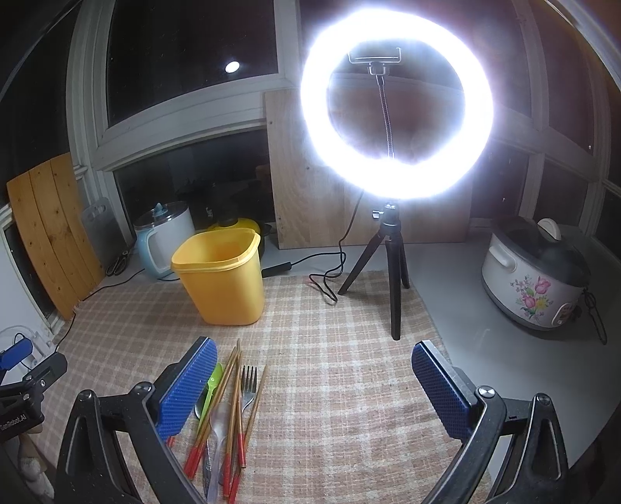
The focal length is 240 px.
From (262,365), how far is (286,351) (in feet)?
0.143

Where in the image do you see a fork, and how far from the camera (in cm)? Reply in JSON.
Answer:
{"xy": [248, 381], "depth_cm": 31.2}

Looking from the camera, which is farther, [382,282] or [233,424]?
[382,282]

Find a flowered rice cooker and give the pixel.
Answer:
[535, 279]

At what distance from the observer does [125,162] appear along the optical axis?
0.533 m

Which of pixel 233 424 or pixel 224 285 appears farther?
pixel 224 285

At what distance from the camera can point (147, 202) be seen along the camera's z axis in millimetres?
665

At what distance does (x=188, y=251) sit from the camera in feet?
1.270

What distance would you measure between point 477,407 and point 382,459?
0.775ft

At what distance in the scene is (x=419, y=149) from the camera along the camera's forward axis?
499 millimetres

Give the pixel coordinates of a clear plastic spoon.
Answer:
(219, 430)

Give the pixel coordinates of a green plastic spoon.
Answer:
[211, 387]

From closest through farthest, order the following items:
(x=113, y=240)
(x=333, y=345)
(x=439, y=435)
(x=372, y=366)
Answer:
(x=439, y=435), (x=372, y=366), (x=333, y=345), (x=113, y=240)

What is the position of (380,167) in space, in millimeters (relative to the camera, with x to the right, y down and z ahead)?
(90, -135, 287)

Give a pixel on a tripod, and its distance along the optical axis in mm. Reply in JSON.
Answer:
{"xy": [392, 279], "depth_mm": 348}

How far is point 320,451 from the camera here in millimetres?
225

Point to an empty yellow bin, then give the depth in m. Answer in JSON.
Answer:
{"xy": [223, 275], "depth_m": 0.332}

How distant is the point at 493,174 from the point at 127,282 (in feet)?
3.933

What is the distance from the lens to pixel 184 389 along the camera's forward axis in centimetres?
7.5

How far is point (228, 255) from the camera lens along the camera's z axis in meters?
0.431

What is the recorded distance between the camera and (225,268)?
320mm

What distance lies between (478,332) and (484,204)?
54.3 cm

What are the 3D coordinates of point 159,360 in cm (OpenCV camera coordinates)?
(-27.2, 16.1, 33.9)
